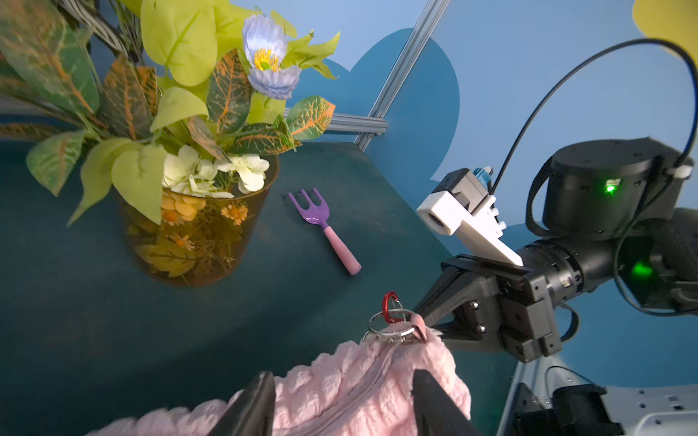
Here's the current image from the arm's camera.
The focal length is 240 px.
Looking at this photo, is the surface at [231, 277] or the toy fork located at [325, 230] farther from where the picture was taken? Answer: The toy fork located at [325, 230]
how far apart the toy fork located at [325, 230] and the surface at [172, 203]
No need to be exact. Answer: 28 centimetres
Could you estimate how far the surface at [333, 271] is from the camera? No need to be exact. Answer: 44 centimetres
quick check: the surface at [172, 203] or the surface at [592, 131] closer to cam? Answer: The surface at [172, 203]
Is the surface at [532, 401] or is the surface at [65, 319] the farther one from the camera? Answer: The surface at [532, 401]
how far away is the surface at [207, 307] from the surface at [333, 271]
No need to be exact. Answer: 20 centimetres
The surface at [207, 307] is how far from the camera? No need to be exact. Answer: 31 centimetres
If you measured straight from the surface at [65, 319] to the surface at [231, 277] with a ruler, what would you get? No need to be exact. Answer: 16 centimetres
